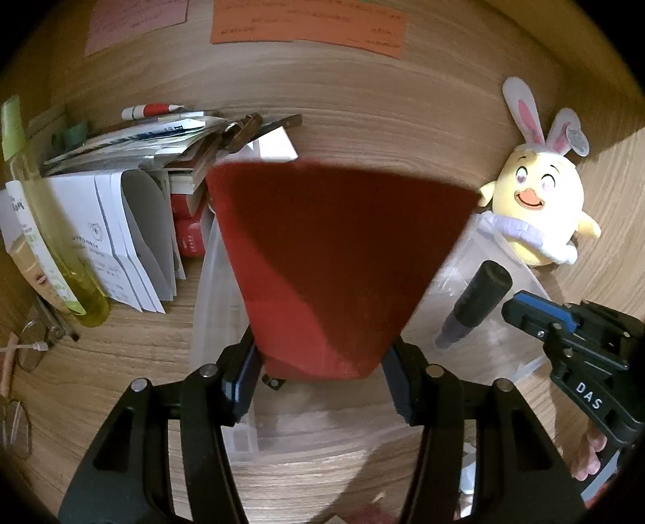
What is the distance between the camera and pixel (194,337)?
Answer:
96 millimetres
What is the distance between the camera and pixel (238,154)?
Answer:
193 millimetres
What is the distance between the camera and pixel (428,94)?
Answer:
235 millimetres
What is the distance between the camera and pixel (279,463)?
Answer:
116 millimetres
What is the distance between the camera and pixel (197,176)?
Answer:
179 millimetres
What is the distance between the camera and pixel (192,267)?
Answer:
227 millimetres
